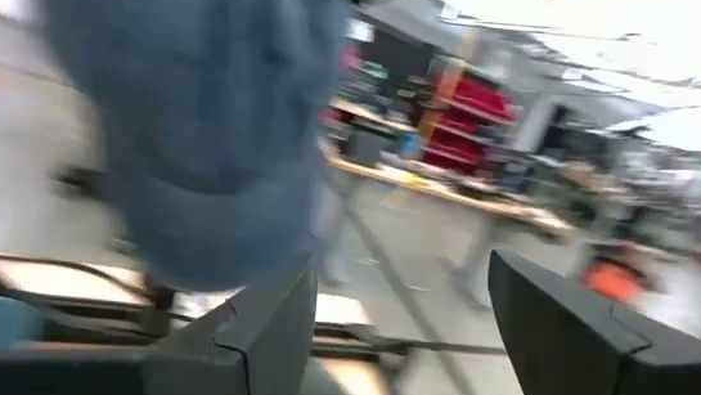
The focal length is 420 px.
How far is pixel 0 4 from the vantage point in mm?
4667

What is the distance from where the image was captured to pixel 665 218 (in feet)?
16.530

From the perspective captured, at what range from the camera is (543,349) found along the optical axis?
0.256 feet

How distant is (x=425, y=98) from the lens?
210.43 inches

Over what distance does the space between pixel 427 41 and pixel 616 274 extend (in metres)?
3.468

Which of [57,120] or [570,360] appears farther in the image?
[57,120]

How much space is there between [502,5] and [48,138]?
4.706 metres

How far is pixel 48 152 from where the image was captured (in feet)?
9.473

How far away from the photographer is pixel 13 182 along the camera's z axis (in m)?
2.417

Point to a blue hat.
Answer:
[192,129]

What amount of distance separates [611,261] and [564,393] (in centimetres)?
476.2

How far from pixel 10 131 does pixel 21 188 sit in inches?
34.97

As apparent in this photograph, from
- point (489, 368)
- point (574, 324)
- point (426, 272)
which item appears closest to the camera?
point (574, 324)

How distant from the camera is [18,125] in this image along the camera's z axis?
3.130 metres

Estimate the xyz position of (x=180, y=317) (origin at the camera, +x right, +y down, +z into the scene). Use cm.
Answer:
(-26.3, 18.6, 64.9)

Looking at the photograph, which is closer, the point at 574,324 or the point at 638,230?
the point at 574,324

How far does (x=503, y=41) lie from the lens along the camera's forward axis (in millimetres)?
5152

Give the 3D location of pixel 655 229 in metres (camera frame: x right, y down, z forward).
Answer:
(3.829, 0.404, 5.077)
